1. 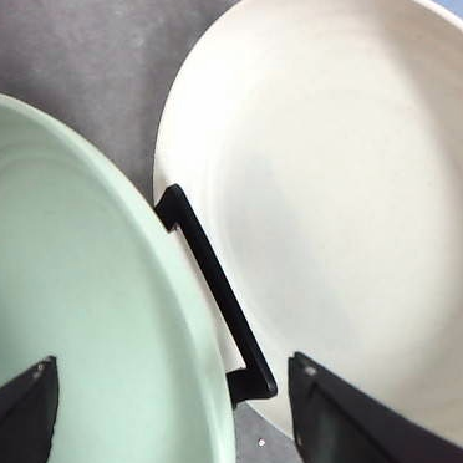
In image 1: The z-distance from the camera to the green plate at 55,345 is 22.6 centimetres.
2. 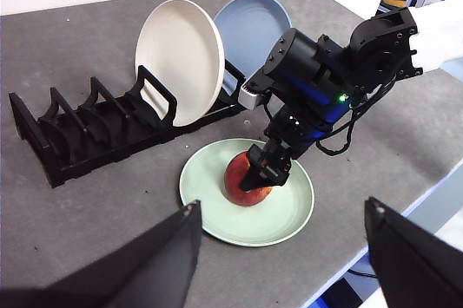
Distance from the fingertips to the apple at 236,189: 43.6 centimetres.
